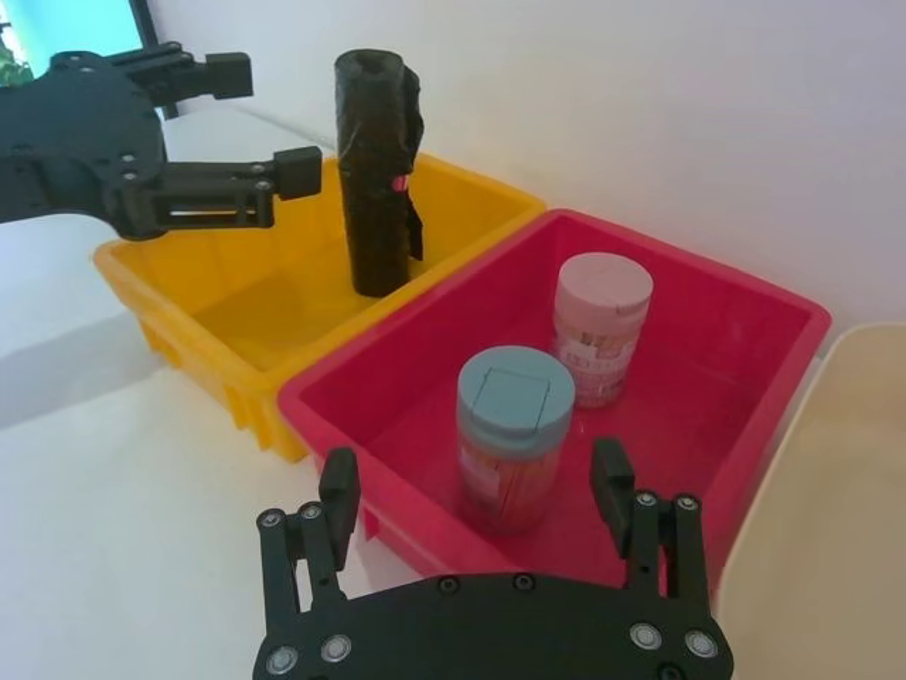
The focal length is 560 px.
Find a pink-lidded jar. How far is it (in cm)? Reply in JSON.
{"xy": [602, 319], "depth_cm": 28.3}
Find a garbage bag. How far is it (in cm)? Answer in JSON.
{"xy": [375, 170], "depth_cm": 34.1}
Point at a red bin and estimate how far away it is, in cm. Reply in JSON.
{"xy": [708, 276], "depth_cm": 32.6}
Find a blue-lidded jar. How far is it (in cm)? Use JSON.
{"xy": [514, 425], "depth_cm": 21.6}
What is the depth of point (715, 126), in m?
0.355
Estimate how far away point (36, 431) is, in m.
0.315
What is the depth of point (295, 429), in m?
0.233
